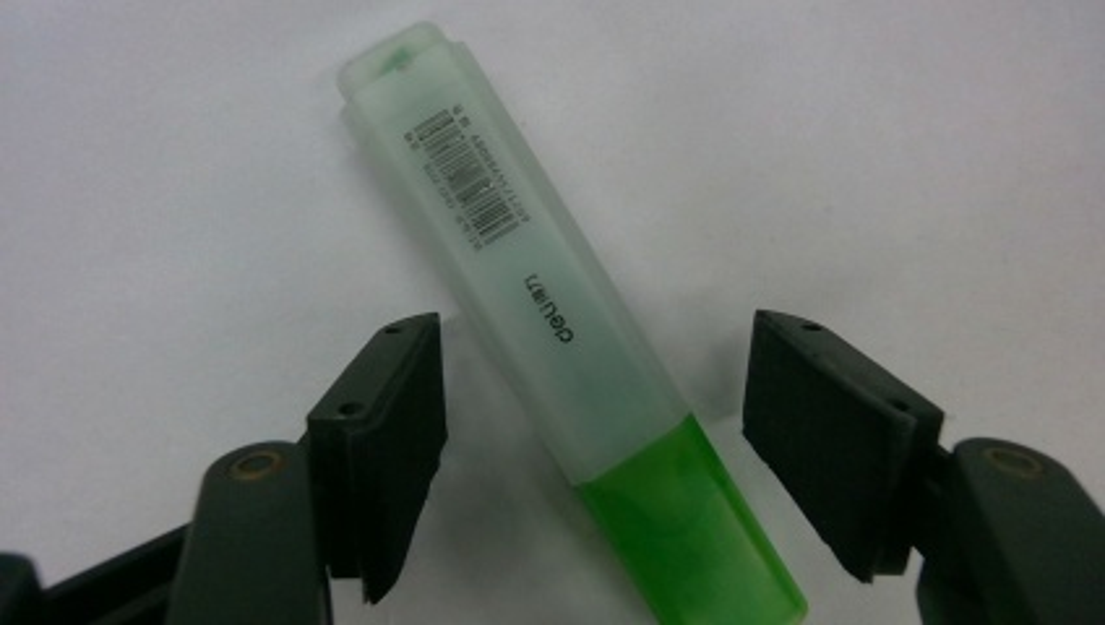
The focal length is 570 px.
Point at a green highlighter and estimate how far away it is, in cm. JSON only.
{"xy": [444, 144], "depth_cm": 9.5}
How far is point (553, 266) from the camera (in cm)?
9.5
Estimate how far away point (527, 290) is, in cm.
9.5
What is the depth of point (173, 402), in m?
0.11
